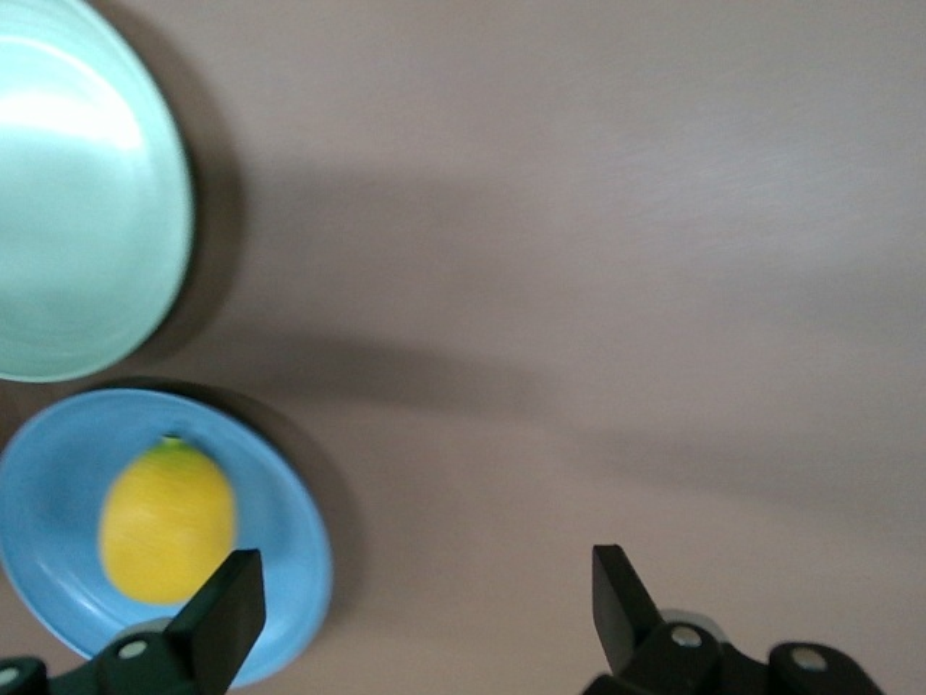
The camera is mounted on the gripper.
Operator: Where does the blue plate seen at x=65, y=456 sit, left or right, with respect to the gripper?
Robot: That's left.
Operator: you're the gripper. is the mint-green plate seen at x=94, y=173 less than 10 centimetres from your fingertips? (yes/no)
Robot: No
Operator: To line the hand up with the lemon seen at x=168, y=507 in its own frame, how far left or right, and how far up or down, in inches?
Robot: The gripper should go 5.3 inches to the left and 1.2 inches down.
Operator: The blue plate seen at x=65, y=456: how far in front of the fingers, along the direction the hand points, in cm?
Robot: Estimated 15.5 centimetres.
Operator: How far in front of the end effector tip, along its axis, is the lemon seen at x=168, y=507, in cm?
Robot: The lemon seen at x=168, y=507 is 10.8 centimetres ahead.
